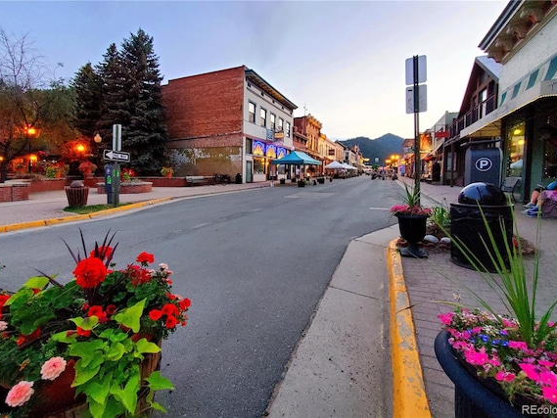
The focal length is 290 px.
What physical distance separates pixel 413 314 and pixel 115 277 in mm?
2769

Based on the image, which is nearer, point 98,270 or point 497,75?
point 98,270

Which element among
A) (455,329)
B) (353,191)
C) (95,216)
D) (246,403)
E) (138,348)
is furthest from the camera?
(353,191)

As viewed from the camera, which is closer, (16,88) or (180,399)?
(180,399)

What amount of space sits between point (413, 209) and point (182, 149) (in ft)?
88.5

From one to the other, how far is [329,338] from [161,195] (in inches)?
575

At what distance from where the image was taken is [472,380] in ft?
4.22

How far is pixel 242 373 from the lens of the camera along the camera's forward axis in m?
2.33

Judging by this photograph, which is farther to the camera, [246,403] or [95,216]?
[95,216]

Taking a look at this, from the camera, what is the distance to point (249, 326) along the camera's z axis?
301 cm

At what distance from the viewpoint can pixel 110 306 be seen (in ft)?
5.23

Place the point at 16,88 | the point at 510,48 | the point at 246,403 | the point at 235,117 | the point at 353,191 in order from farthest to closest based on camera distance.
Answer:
the point at 235,117, the point at 353,191, the point at 16,88, the point at 510,48, the point at 246,403

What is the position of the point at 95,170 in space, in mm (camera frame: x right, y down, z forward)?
(-17154, -3584, 27021)

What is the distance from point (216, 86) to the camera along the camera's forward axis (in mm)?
26981

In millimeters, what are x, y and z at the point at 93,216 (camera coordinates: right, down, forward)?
(-6000, 250, 9350)

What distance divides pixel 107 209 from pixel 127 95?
19390 millimetres

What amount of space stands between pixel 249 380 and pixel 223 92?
90.9 ft

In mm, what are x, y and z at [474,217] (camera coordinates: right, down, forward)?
(2885, 128, 4391)

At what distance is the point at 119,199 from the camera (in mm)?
13329

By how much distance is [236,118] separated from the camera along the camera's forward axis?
86.8 feet

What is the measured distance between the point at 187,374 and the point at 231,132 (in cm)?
2602

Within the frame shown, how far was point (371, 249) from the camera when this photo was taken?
5.99 meters

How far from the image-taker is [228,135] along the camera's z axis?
1057 inches
